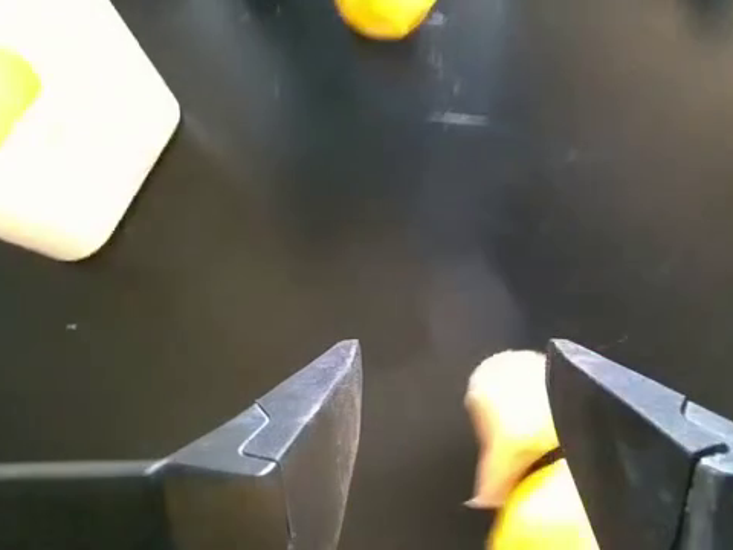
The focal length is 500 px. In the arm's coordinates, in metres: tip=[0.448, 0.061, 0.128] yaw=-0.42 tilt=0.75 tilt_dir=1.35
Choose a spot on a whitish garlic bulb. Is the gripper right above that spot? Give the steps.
Whitish garlic bulb: at (507, 401)
Spot straight below the gripper: (488, 410)
Error right in the picture ≈ 0.008 m
Error up in the picture ≈ 0.004 m
Picture right, in the arm's axes = (cos(yaw), sin(yaw)) = (cos(-0.42), sin(-0.42)) = (0.913, -0.408)
Picture up, in the arm's axes = (-sin(yaw), cos(yaw)) = (0.408, 0.913)
Move = error right × picture right + error up × picture up = 0.008 × (0.913, -0.408) + 0.004 × (0.408, 0.913) = (0.009, 0.000) m
Target = tip + move = (0.448, 0.061) + (0.009, 0.000) = (0.457, 0.061) m
Distance to move = √(0.009² + 0.000²) = 0.009 m
Lined up (within 0.02 m)? 0.009 < 0.02, so yes
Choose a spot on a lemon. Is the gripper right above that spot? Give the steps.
Lemon: at (539, 512)
Spot straight below the gripper: (488, 410)
Error right in the picture ≈ 0.016 m
Error up in the picture ≈ -0.037 m
Picture right, in the arm's axes = (cos(yaw), sin(yaw)) = (cos(-0.42), sin(-0.42)) = (0.913, -0.408)
Picture up, in the arm's axes = (-sin(yaw), cos(yaw)) = (0.408, 0.913)
Move = error right × picture right + error up × picture up = 0.016 × (0.913, -0.408) + (-0.037) × (0.408, 0.913) = (0.000, -0.040) m
Target = tip + move = (0.448, 0.061) + (0.000, -0.040) = (0.448, 0.021) m
Distance to move = √(0.000² + (-0.040)²) = 0.040 m
Lined up (within 0.02 m)? 0.040 ≥ 0.02, so no
